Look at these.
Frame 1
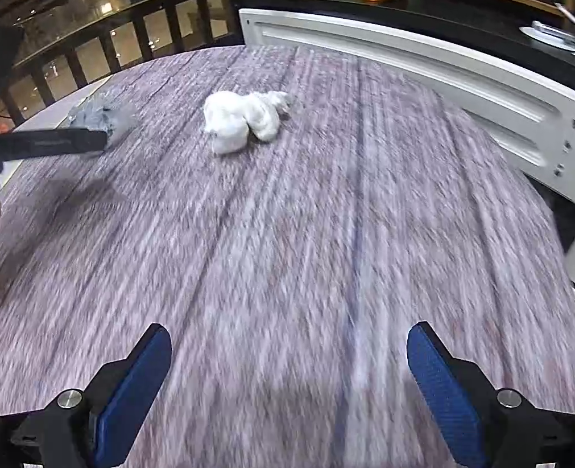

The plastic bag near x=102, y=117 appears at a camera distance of 297 mm.
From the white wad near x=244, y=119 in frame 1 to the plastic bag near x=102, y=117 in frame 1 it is 159 mm.
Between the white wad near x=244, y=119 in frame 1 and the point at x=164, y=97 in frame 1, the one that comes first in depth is the white wad near x=244, y=119 in frame 1.
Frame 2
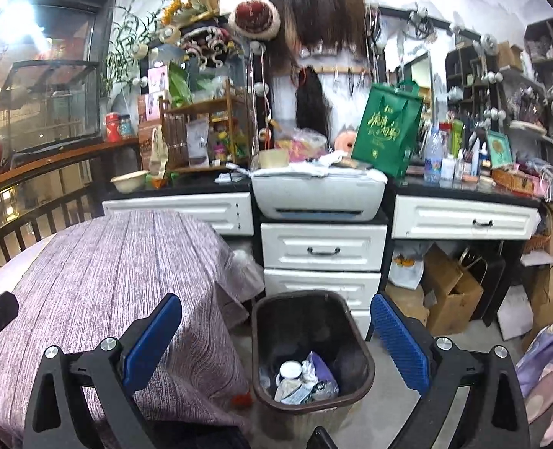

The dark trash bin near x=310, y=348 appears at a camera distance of 594 mm.
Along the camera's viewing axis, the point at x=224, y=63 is 914 mm out.
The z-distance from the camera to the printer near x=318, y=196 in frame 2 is 689 mm.
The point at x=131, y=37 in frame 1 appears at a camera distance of 1079 mm.
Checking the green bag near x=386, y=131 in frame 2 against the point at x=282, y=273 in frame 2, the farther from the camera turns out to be the point at x=282, y=273 in frame 2.
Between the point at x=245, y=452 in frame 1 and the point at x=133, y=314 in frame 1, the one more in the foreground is the point at x=245, y=452 in frame 1.
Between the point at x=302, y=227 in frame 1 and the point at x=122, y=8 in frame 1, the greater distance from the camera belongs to the point at x=122, y=8 in frame 1.
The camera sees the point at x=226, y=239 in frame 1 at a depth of 209 mm.
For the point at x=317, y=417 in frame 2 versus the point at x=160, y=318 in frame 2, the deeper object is the point at x=317, y=417 in frame 2.
